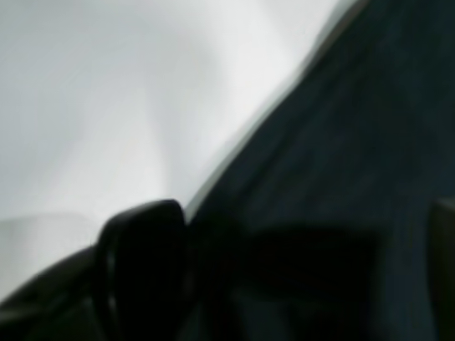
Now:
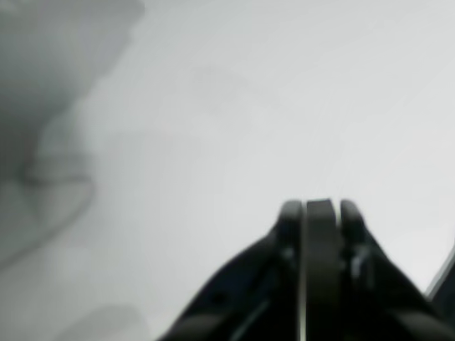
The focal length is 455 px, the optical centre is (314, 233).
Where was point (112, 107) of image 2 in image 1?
out of view
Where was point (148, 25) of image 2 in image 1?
out of view
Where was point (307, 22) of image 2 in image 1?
out of view
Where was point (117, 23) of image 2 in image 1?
out of view
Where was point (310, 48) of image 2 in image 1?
out of view
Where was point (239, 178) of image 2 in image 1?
out of view
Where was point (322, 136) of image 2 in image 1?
out of view
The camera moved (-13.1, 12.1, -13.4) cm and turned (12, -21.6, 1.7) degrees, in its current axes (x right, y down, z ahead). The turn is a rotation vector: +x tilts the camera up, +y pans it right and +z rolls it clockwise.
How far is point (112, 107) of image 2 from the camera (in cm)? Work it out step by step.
Same point in image 1: out of view, so can't triangulate
Depth by eye ≈ 29.6 cm
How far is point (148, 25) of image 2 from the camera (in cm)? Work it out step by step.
Same point in image 1: out of view, so can't triangulate
Depth by eye ≈ 31.3 cm
